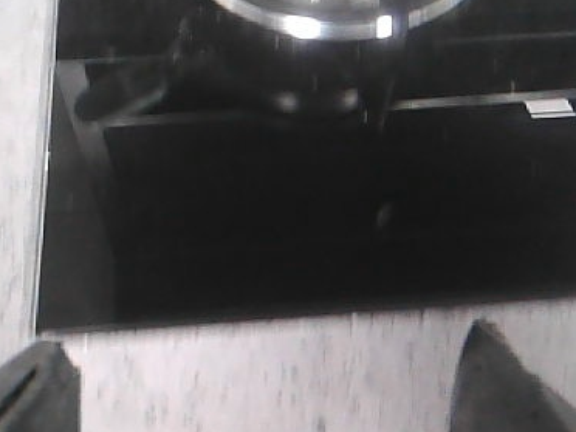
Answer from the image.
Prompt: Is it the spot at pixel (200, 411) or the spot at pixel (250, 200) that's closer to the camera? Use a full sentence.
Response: From the camera's viewpoint, the closer of the spot at pixel (200, 411) and the spot at pixel (250, 200) is the spot at pixel (200, 411).

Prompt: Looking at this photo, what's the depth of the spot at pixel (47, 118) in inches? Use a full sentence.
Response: Measured from the camera, the spot at pixel (47, 118) is 14.0 inches away.

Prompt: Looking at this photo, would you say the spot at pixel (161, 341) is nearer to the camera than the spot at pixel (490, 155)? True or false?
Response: True

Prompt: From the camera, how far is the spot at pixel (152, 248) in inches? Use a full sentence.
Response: The camera sees the spot at pixel (152, 248) at a depth of 12.6 inches.

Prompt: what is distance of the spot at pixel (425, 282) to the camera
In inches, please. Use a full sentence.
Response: From the viewpoint of this photo, the spot at pixel (425, 282) is 12.4 inches away.

